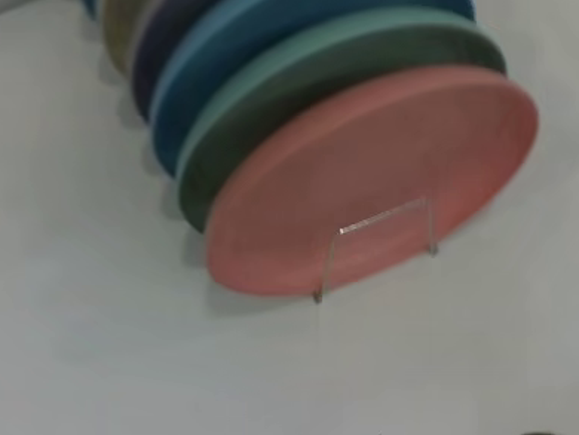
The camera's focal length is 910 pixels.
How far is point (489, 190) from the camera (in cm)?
55.1
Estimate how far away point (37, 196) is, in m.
0.612
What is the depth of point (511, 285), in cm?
59.3
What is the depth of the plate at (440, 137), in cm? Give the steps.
Physical span ≈ 19.4 cm
Edge pixels: (206, 260), (530, 98)
Span in the image = √((530 − 206)² + (260 − 98)²) = 362 px
Depth = focal length × physical span / span in the image = 910 × 19.4 / 362 = 48.8 cm
